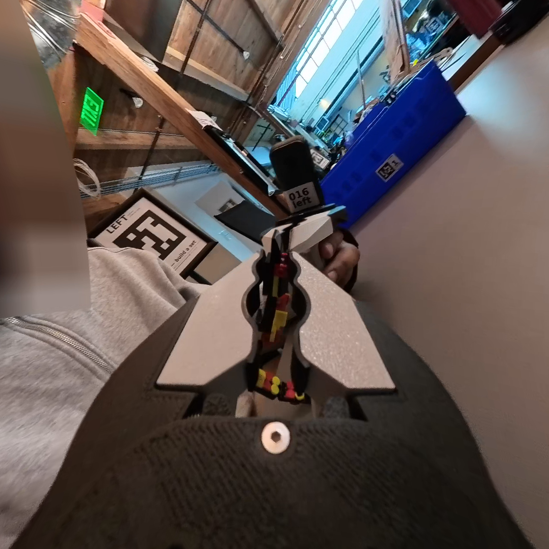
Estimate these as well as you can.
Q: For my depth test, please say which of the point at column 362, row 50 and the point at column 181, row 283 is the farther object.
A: the point at column 362, row 50
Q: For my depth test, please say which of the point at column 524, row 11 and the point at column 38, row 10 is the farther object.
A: the point at column 38, row 10
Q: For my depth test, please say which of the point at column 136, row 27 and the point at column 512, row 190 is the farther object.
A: the point at column 136, row 27
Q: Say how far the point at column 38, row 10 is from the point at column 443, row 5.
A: 16.6 feet
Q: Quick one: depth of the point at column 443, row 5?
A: 11.4 feet
